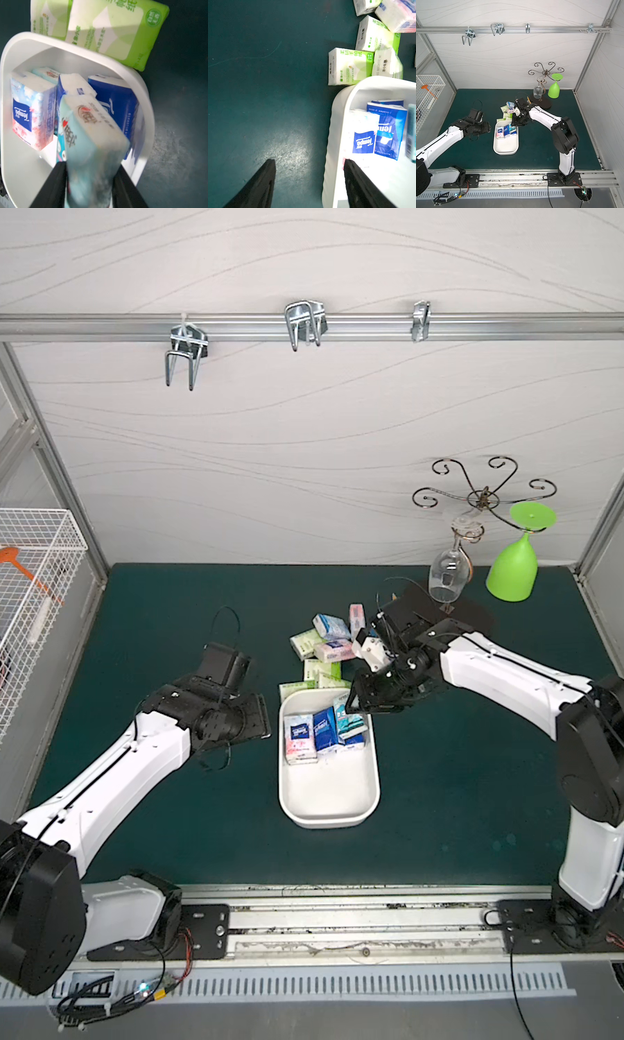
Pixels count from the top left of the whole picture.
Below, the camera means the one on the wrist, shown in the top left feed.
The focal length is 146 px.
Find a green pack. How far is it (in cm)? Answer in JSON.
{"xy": [115, 23], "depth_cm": 11.5}
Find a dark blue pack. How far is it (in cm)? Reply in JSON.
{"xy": [115, 101], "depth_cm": 13.7}
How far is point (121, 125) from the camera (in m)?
0.138
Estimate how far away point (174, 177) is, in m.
0.160
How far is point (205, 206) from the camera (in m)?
0.150
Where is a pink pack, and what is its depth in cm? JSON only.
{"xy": [31, 111], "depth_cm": 15.6}
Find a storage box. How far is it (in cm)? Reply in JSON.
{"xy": [4, 88], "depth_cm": 16.7}
